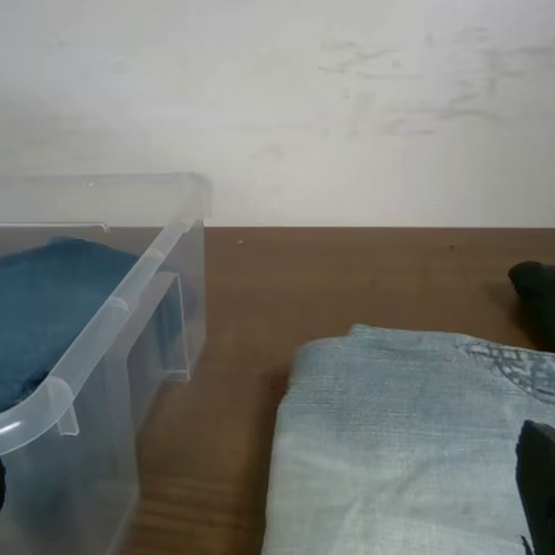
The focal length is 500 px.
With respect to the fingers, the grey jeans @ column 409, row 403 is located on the right.
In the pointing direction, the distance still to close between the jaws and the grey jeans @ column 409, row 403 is 15 centimeters.
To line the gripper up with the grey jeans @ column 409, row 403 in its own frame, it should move 9 centimeters right and 11 centimeters down.
